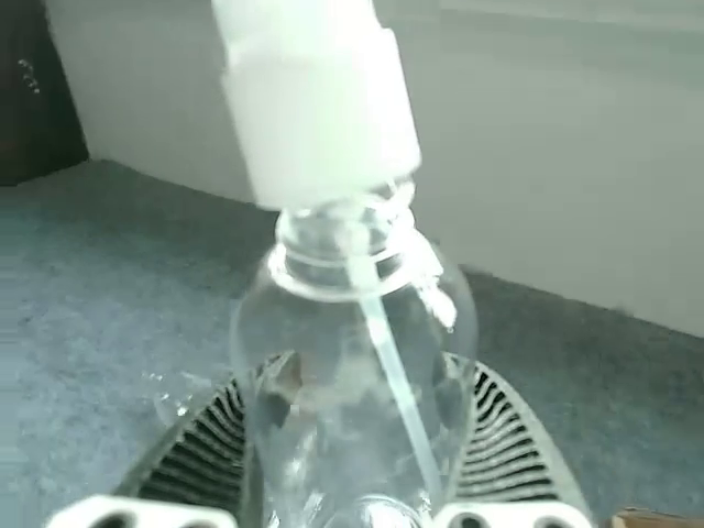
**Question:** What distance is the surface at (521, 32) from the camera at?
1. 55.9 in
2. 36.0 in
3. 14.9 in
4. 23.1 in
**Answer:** 3.

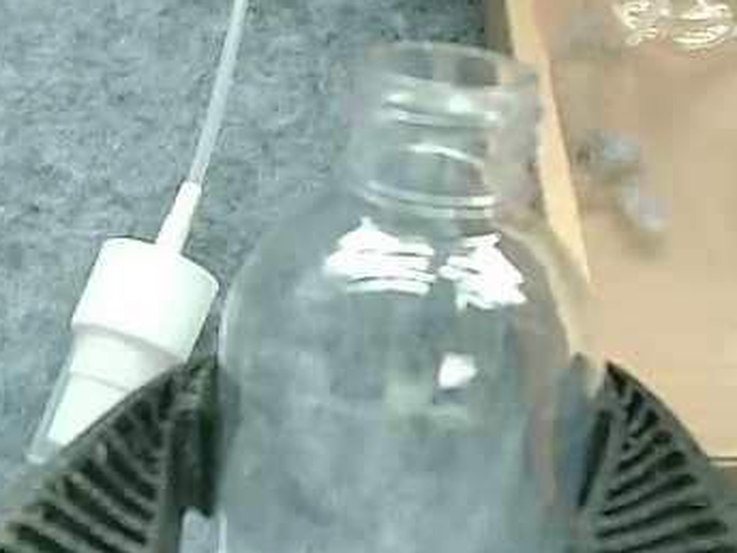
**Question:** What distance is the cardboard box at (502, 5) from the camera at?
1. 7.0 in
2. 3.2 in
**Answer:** 1.

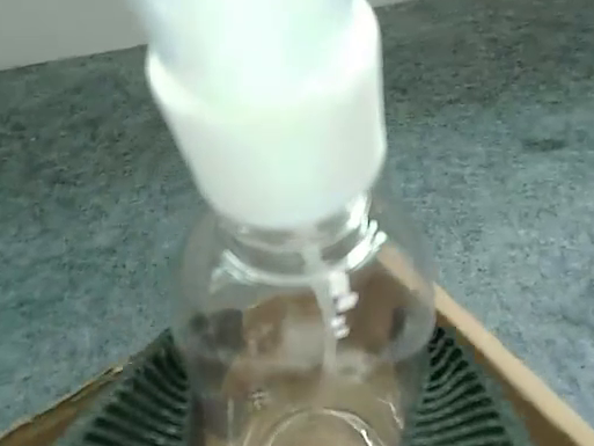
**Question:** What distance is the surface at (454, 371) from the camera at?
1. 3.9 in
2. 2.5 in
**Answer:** 1.

